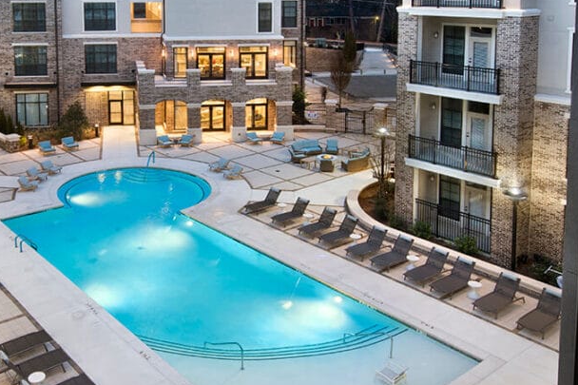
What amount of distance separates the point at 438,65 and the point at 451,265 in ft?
20.0

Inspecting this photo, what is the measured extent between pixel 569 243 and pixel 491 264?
16690 millimetres

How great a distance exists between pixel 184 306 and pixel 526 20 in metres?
11.4

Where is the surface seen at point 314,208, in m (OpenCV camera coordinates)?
(0.73, 0.57, 25.41)

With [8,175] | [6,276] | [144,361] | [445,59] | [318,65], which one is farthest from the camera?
[318,65]

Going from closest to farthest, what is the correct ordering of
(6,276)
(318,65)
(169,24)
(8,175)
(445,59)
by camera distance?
(6,276)
(445,59)
(8,175)
(169,24)
(318,65)

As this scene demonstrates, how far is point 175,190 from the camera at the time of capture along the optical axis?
27.8 m

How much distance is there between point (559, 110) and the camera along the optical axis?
21124 mm

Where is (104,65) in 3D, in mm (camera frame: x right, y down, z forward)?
(-9246, -6364, 36593)

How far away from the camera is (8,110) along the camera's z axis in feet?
116

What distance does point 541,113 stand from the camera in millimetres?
21559

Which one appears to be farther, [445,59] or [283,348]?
[445,59]

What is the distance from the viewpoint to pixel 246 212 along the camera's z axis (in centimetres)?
2450

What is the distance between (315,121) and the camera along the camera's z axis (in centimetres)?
3944

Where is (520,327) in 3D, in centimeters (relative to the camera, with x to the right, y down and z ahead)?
(480, 292, 1688)

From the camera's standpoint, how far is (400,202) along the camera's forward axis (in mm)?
24399

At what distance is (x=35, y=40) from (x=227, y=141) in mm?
10696

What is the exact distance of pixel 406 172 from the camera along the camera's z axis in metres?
24.0

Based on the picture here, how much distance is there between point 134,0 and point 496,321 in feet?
86.4

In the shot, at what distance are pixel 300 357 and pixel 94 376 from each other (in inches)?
175

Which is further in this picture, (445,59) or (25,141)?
(25,141)

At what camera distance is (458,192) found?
77.3ft
